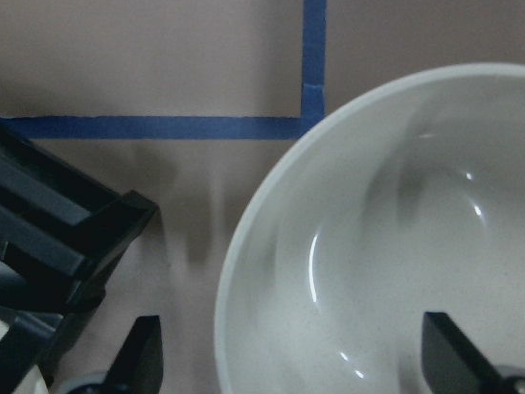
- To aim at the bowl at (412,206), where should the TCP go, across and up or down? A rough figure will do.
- right by 54mm; up by 37mm
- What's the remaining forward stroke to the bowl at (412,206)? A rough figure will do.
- 32mm
